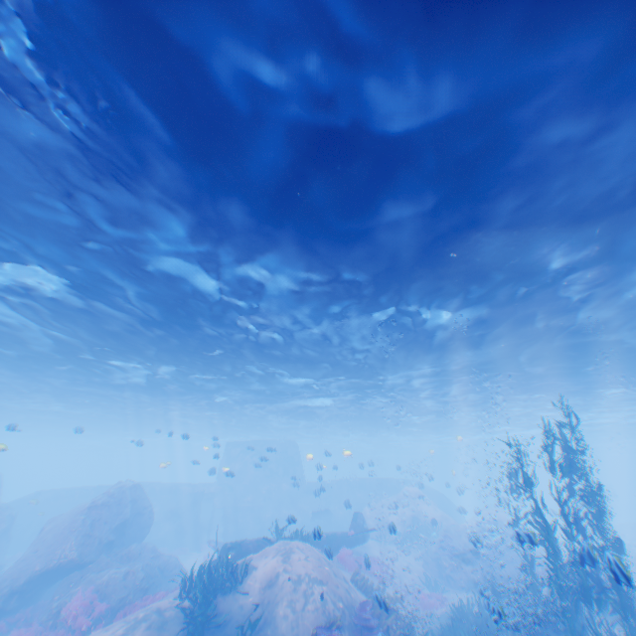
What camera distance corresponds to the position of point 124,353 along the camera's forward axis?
18594 millimetres

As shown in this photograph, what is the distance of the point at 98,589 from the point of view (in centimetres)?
1480

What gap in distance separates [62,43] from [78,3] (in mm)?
794

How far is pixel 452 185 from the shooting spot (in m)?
7.91

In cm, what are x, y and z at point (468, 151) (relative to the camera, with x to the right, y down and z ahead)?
(336, -372, 710)

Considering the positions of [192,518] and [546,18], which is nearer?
[546,18]

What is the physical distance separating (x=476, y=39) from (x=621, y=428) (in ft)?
183

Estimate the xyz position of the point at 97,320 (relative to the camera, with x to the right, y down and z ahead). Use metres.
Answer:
(-10.24, 0.12, 14.79)

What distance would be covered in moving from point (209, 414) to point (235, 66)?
116 feet

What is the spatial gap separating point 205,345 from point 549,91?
1655 centimetres

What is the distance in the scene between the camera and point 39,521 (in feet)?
102

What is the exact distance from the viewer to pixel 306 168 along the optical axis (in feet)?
24.7

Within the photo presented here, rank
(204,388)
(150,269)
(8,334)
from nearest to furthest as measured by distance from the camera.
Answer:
(150,269)
(8,334)
(204,388)

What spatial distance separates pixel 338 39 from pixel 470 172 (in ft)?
13.7

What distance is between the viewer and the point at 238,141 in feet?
22.8

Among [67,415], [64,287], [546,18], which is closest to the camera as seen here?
[546,18]

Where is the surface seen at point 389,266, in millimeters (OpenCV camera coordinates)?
(2439, -1756, 10914)

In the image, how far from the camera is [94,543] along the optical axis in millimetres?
17688

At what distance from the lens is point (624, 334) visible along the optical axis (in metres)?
15.6

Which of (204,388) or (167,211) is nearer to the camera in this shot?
(167,211)

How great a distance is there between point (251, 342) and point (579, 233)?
46.2 feet

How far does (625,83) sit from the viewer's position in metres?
5.88

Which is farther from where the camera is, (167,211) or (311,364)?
(311,364)
